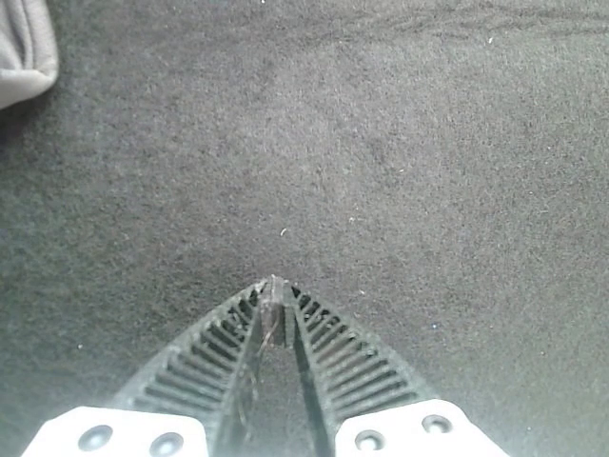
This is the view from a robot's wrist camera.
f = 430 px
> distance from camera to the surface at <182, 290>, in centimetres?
15.8 centimetres.
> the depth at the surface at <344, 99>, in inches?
7.4 inches.
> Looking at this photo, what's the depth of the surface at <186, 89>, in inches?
6.9 inches.
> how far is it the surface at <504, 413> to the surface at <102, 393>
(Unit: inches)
5.9 inches.
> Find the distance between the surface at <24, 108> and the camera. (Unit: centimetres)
16.0 centimetres.
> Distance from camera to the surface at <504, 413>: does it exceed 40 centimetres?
No.
